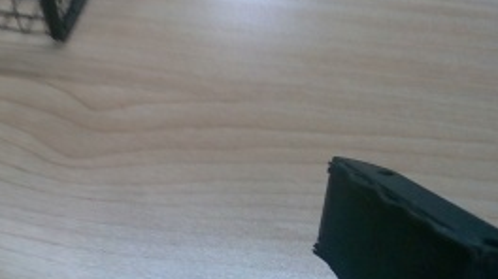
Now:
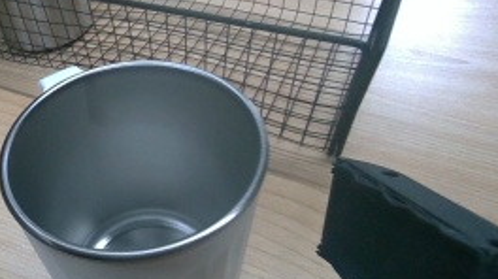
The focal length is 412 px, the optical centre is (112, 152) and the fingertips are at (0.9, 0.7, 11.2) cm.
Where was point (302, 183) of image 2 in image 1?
[20, 78]
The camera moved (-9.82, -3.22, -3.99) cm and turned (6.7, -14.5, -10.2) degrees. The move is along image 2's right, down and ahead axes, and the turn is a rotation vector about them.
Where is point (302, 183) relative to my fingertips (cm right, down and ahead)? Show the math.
Same point in image 1: (20, 78)
Lens distortion: small
With the camera's turn undone = (20, 78) rotated by (-6.7, 14.5, 10.2) degrees = (136, 122)
Disparity in x = 136 − 302 = -166 px
Pixels from centre = 136 − 112 = 24 px
Depth = (focal length × move right − pixels from centre × move ahead) / disparity = (412 × (-9.82) − 24 × (-3.99)) / (-166) = (-4045.84 − (-95.76)) / (-166) = -3950.08 / (-166) = 23.8 cm
Right of the camera = (x − centre x) × depth / focal length = (302 − 112) × 23.8 / 412 = 11.0 cm
Down from the camera = (y − centre y) × depth / focal length = (183 − 152) × 23.8 / 412 = 1.8 cm
From the fingertips = (right, down, depth) − fingertips = (11.0, 1.8, 23.8) − (0.9, 0.7, 11.2) = (10.1, 1.1, 12.6) cm
Is that point where the fingertips would close? no
